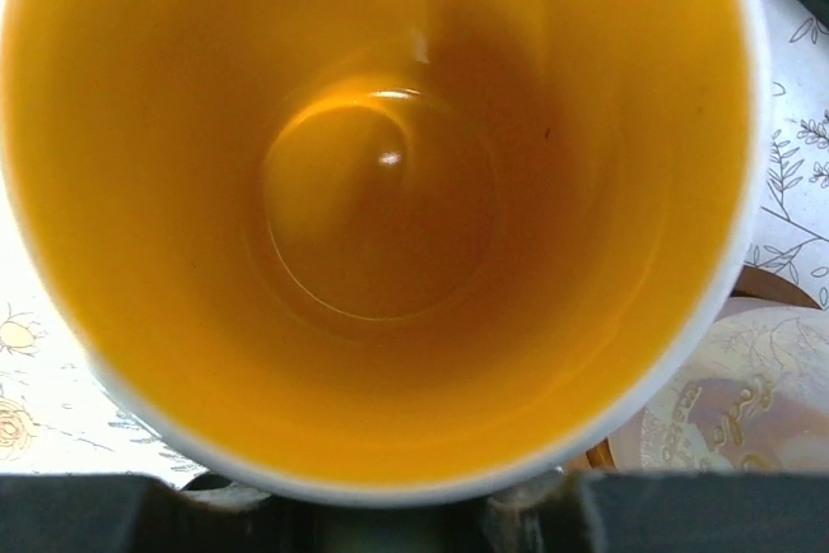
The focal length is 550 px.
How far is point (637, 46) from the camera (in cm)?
8.2
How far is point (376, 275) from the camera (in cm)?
17.5
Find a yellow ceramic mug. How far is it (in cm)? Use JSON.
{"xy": [381, 209], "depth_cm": 17.2}
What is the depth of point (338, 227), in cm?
17.3
